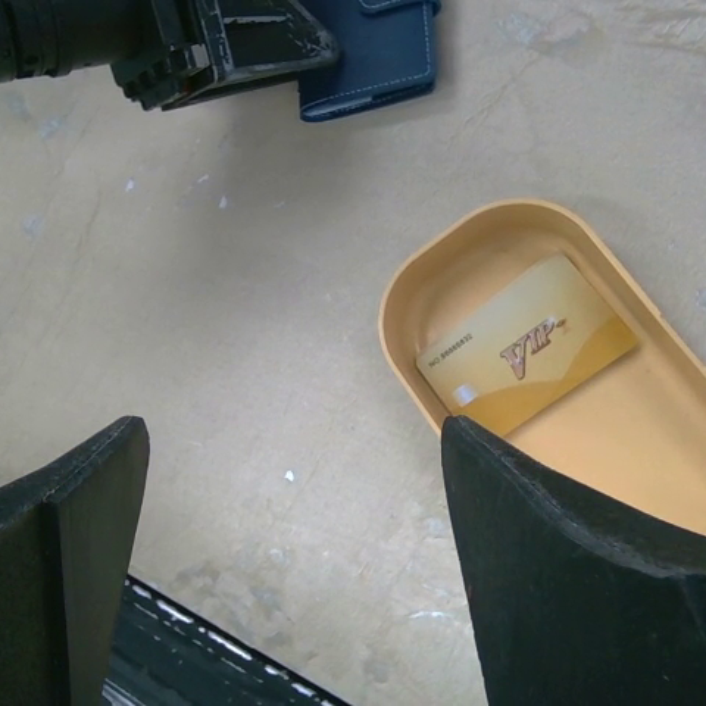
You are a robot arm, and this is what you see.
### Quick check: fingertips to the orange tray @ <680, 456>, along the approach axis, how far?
0.060 meters

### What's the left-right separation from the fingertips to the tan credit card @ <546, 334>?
0.115 meters to the right

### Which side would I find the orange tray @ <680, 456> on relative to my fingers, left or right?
right

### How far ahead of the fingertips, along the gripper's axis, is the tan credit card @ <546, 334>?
0.113 meters

